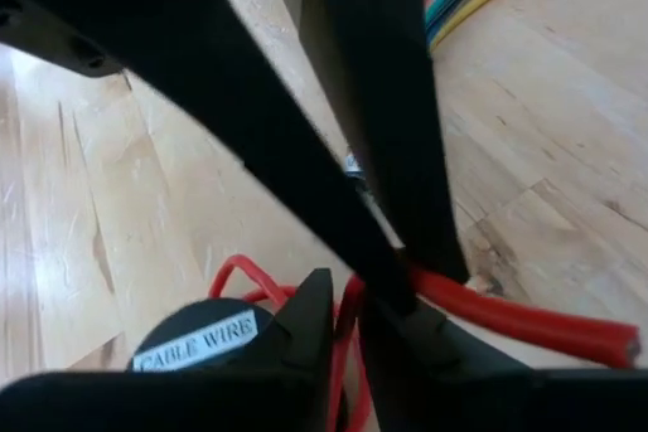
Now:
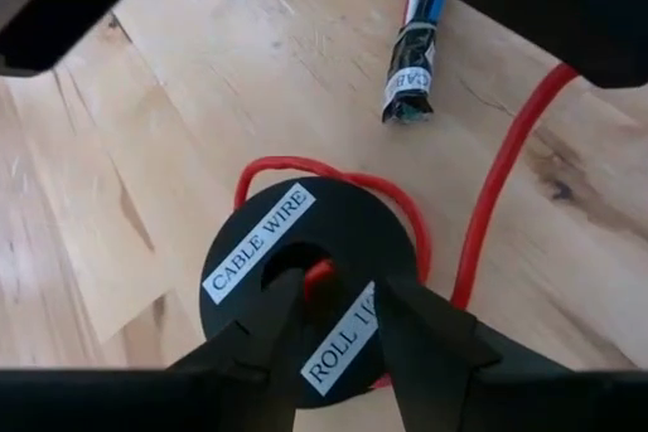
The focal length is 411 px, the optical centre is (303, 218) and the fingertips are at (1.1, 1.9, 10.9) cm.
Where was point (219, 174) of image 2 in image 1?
[186, 226]
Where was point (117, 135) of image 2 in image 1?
[103, 175]
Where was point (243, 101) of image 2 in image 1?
[218, 158]
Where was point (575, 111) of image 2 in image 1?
[517, 208]
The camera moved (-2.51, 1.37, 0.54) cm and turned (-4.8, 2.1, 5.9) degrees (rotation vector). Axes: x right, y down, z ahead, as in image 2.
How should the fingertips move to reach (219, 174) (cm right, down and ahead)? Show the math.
Match in image 1: (186, 226)
Lens distortion: small
With the camera's turn undone = (186, 226) rotated by (4.8, -2.1, -5.9) degrees = (169, 204)
Parallax in x = 169 - 219 = -50 px
Pixels from centre = 169 - 303 = -134 px
Depth = (focal length * move right - pixels from centre * move ahead) / parallax = (411 * (-2.51) - (-134) * 0.54) / (-50) = (-1031.61 - (-72.36)) / (-50) = -959.25 / (-50) = 19.2 cm
Right of the camera = (x - centre x) * depth / focal length = (219 - 303) * 19.2 / 411 = -3.9 cm
Down from the camera = (y - centre y) * depth / focal length = (174 - 218) * 19.2 / 411 = -2.1 cm
Offset = (right, down, depth) - fingertips = (-3.9, -2.1, 19.2) - (1.1, 1.9, 10.9) = (-5.0, -4.0, 8.3) cm
Is that point where the fingertips would close? no
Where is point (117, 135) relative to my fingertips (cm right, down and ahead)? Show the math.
Match in image 1: (103, 175)
Lens distortion: small
With the camera's turn undone = (103, 175) rotated by (4.8, -2.1, -5.9) degrees = (77, 161)
Parallax in x = 77 - 117 = -40 px
Pixels from centre = 77 - 303 = -226 px
Depth = (focal length * move right - pixels from centre * move ahead) / parallax = (411 * (-2.51) - (-226) * 0.54) / (-40) = (-1031.61 - (-122.04)) / (-40) = -909.57 / (-40) = 22.7 cm
Right of the camera = (x - centre x) * depth / focal length = (117 - 303) * 22.7 / 411 = -10.3 cm
Down from the camera = (y - centre y) * depth / focal length = (135 - 218) * 22.7 / 411 = -4.6 cm
Offset = (right, down, depth) - fingertips = (-10.3, -4.6, 22.7) - (1.1, 1.9, 10.9) = (-11.4, -6.5, 11.8) cm
Is that point where the fingertips would close? no
